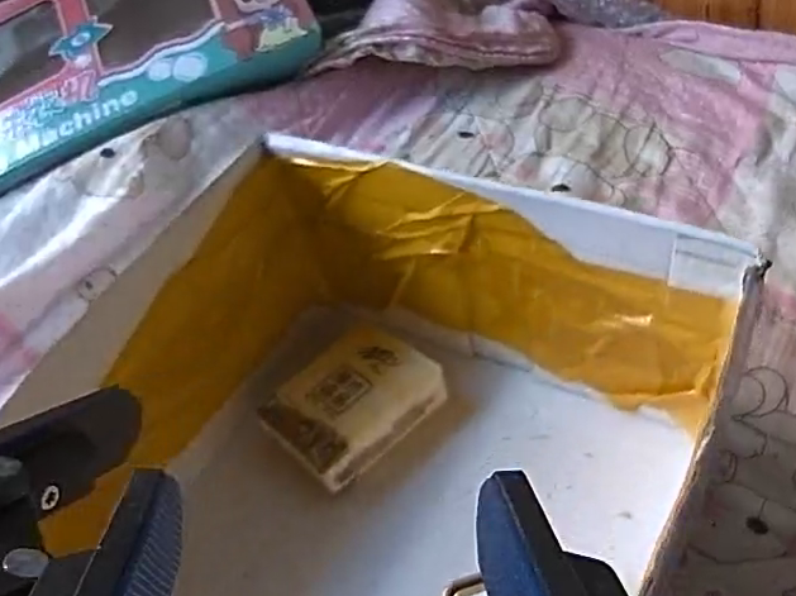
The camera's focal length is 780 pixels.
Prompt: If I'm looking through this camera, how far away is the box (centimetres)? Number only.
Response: 27.5

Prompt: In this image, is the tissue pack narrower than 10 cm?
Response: Yes

